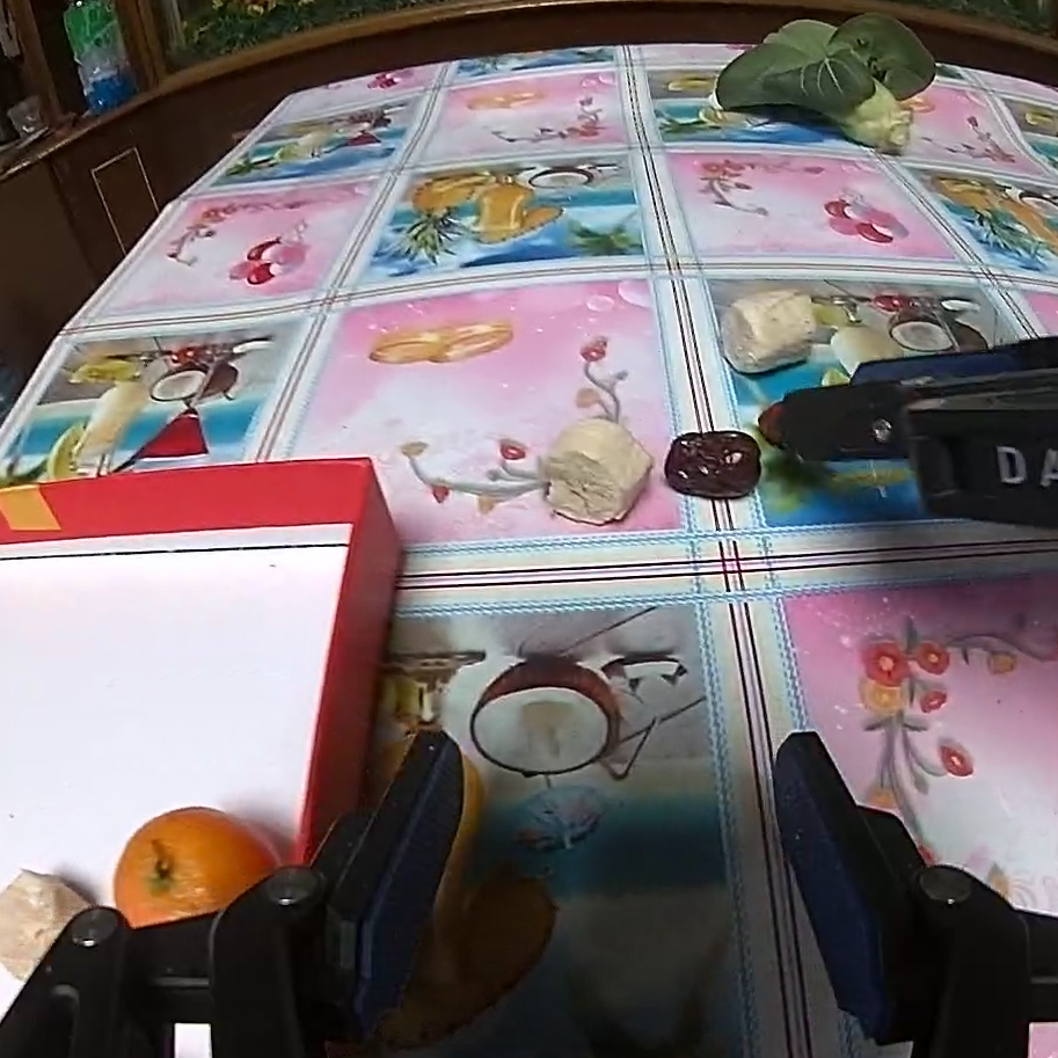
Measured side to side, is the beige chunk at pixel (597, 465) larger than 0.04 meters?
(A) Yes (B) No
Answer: (B)
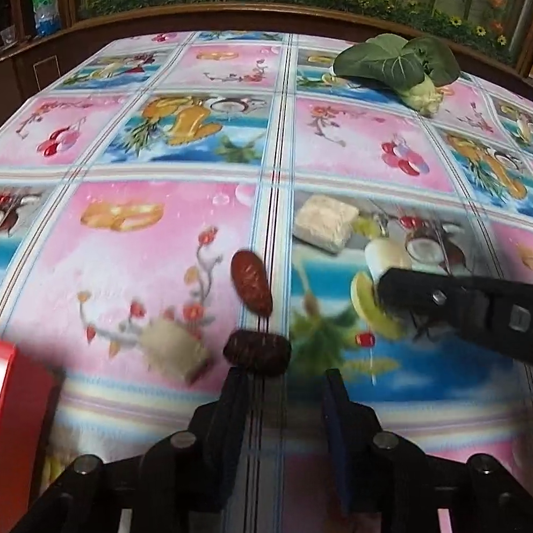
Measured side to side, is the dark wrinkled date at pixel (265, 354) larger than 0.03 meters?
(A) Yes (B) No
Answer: (B)
